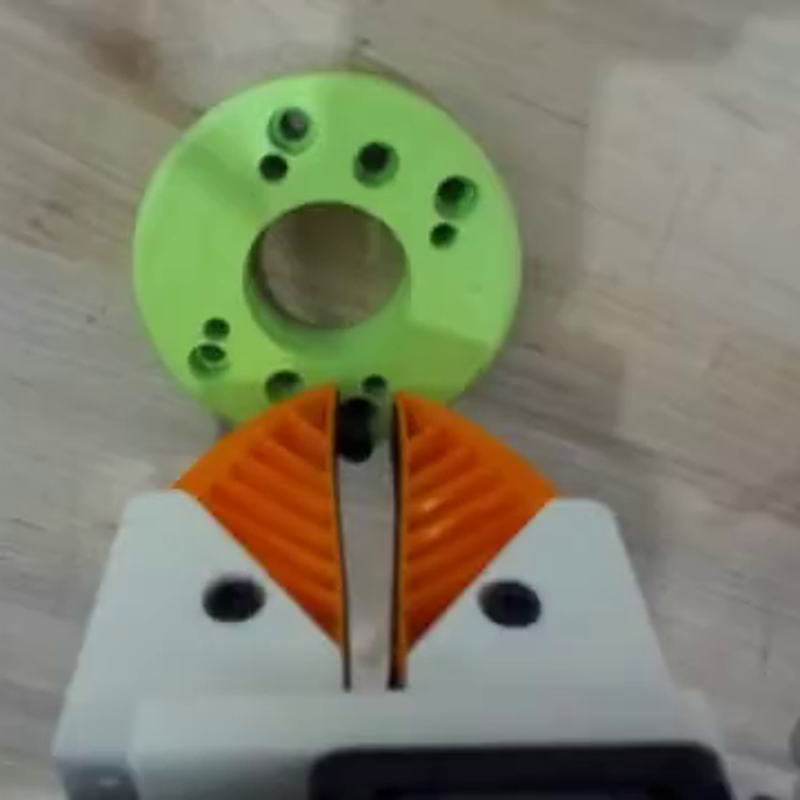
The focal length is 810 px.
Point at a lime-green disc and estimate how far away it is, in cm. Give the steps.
Position in the image: (332, 136)
Edges: (134, 261), (515, 224)
Span in pixels = sqrt((515 - 134)**2 + (261 - 224)**2) = 383 px
Actual span ~ 8.4 cm
Depth = focal length * actual span / span in pixels = 810 * 8.4 / 383 = 17.8 cm
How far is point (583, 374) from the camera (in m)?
0.21
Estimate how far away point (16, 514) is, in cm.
23.3
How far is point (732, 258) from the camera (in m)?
0.20
